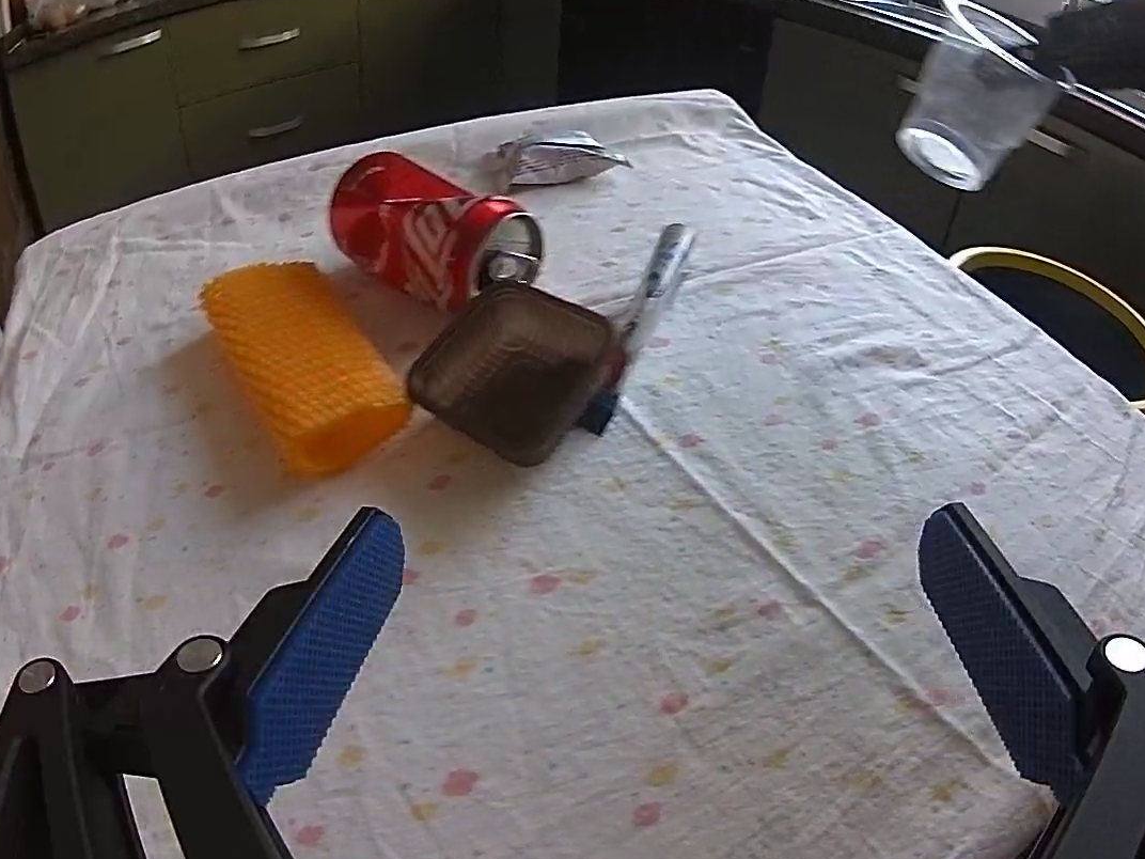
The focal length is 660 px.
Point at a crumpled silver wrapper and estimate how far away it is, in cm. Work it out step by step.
Position in the image: (551, 159)
Edge pixels: (495, 167), (611, 152)
Span in pixels = sqrt((611 - 495)^2 + (167 - 152)^2) = 117 px
True span ≈ 8.5 cm
Depth = focal length * true span / span in pixels = 660 * 8.5 / 117 = 47.9 cm
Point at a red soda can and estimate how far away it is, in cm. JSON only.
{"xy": [430, 237], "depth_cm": 28.8}
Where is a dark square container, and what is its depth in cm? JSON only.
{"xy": [516, 389], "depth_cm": 25.5}
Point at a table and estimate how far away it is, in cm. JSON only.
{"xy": [766, 488], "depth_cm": 25.8}
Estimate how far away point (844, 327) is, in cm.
35.3
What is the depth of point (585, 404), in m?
0.259
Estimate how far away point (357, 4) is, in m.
1.294
